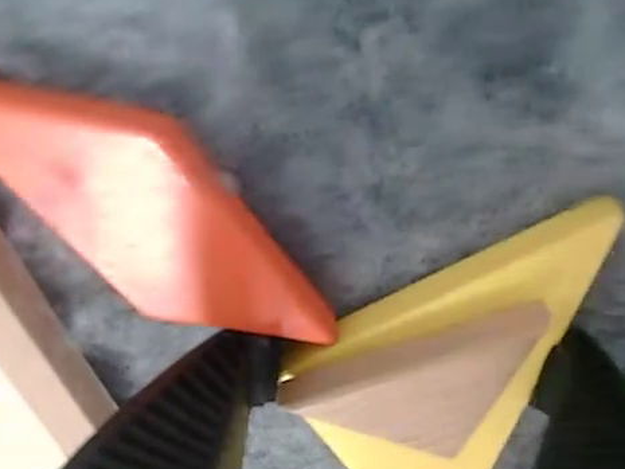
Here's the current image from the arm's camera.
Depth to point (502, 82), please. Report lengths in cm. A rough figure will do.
About 8 cm
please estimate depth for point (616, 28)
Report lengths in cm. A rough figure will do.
About 8 cm
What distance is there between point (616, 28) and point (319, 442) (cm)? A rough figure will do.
About 9 cm
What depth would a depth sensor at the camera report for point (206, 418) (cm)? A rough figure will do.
About 9 cm
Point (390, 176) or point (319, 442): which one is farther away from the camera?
Point (319, 442)
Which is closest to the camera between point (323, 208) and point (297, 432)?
Point (323, 208)
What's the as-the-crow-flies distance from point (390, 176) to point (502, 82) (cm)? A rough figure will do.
About 2 cm
